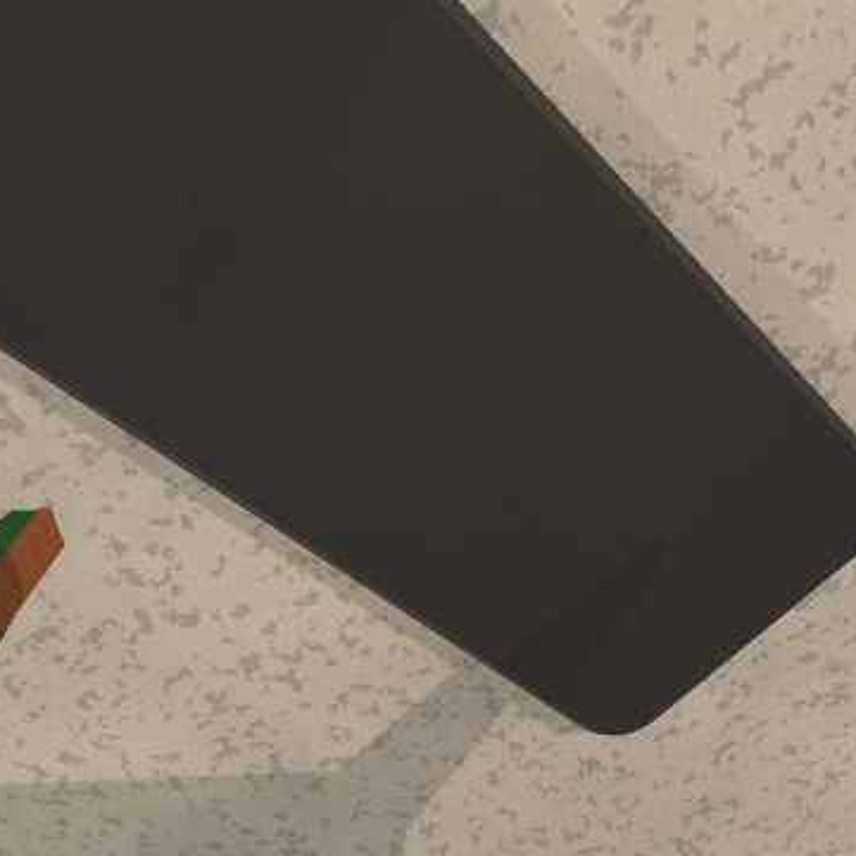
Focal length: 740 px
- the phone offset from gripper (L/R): 17 millimetres to the left
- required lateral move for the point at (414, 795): left
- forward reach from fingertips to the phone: 26 millimetres
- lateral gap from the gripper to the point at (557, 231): 10 millimetres to the right
